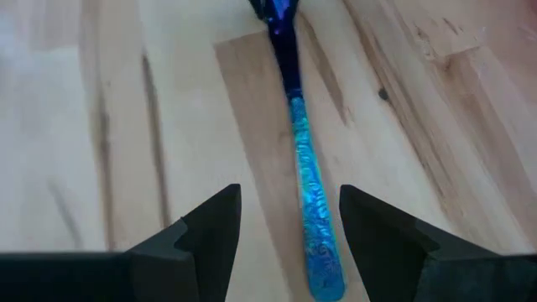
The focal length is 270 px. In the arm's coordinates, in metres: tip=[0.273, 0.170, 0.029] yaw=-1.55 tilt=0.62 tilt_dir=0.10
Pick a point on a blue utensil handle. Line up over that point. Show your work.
Blue utensil handle: at (312, 210)
Where the gripper would land: (290, 203)
Gap right in the image ≈ 0.012 m
Gap up in the image ≈ -0.004 m
Image right, in the arm's axes = (cos(yaw), sin(yaw)) = (cos(-1.55), sin(-1.55)) = (0.021, -1.000)
Image up, in the arm's axes = (-sin(yaw), cos(yaw)) = (1.000, 0.021)
Move = gap right · image right + gap up · image up = 0.012 · (0.021, -1.000) + (-0.004) · (1.000, 0.021) = (-0.004, -0.012) m
Goal = tip + move = (0.273, 0.170) + (-0.004, -0.012) = (0.269, 0.158) m
Distance to move = √((-0.004)² + (-0.012)²) = 0.013 m
Already lined up (within 0.02 m)? 0.013 < 0.02, so yes
